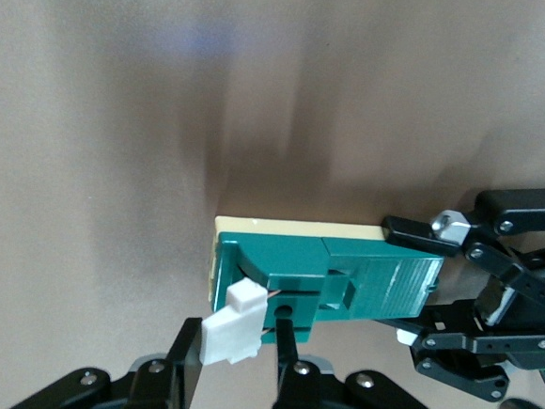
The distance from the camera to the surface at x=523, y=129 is 20 cm.
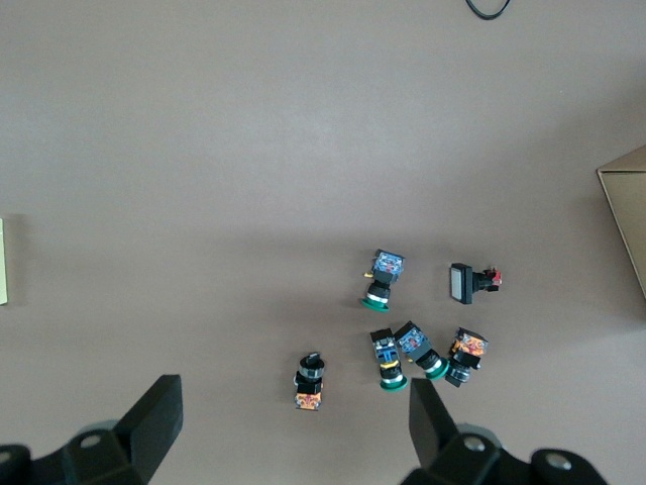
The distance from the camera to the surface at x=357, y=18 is 49 cm.
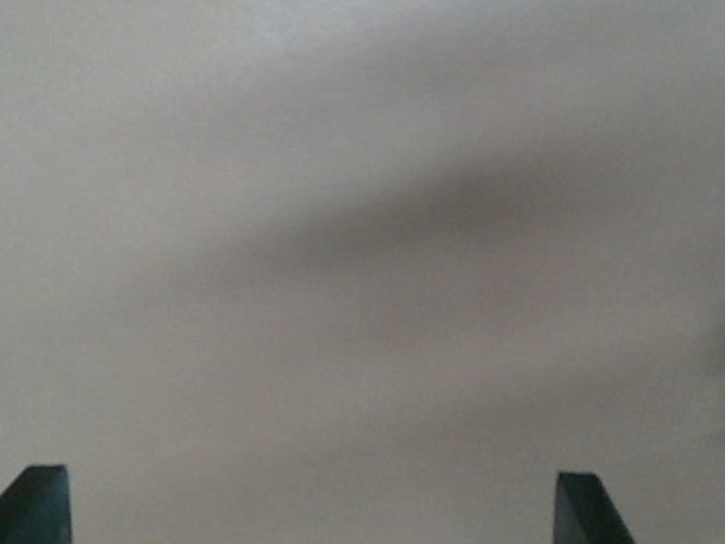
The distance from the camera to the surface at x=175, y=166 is 43 cm.
